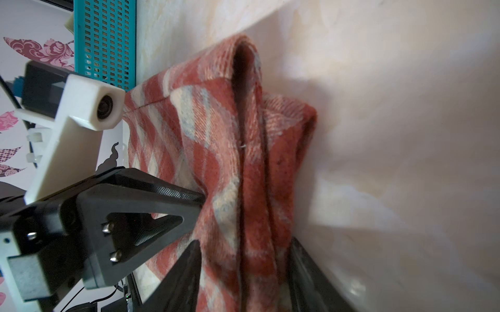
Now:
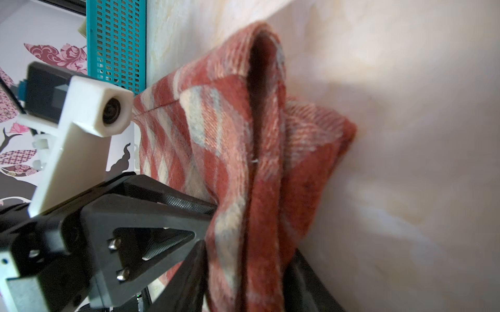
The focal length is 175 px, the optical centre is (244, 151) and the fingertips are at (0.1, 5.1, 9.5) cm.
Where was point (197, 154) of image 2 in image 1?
[187, 146]
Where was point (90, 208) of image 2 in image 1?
[85, 195]
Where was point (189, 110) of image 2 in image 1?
[181, 107]
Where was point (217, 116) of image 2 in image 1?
[206, 111]
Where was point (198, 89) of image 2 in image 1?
[189, 88]
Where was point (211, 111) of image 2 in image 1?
[201, 107]
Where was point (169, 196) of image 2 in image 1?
[159, 186]
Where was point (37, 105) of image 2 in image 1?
[33, 101]
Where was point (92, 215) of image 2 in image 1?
[87, 201]
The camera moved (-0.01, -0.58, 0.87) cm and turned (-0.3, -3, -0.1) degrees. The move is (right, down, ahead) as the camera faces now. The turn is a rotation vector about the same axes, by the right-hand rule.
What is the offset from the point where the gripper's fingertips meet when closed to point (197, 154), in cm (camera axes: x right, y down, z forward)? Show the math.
Same point in image 1: (187, 146)
Lens distortion: small
With the camera's turn undone = (187, 146) rotated by (0.3, 3, 0.1) degrees = (197, 145)
Shift in y = 145 - 154 = -9 px, too small to triangulate
Estimated depth: about 12.0 cm
Right of the camera = (x - centre x) * depth / focal length = (197 - 244) * 12.0 / 175 = -3.2 cm
Down from the camera = (y - centre y) * depth / focal length = (154 - 151) * 12.0 / 175 = 0.2 cm
Offset = (right, down, depth) - fingertips = (-3.2, 0.2, 12.0) - (0.1, 5.1, 9.5) = (-3.3, -4.9, 2.5) cm
Between the fingers? no
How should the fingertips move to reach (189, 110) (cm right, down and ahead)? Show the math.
Same point in image 1: (181, 107)
Lens distortion: small
With the camera's turn undone = (181, 107) rotated by (0.3, 3, 0.1) degrees = (191, 107)
Shift in y = 107 - 110 = -3 px, too small to triangulate
Estimated depth: about 10.7 cm
Right of the camera: about -3.4 cm
Down from the camera: about -2.3 cm
Offset = (right, down, depth) - fingertips = (-3.4, -2.3, 10.7) - (0.1, 5.1, 9.5) = (-3.5, -7.4, 1.2) cm
Between the fingers? no
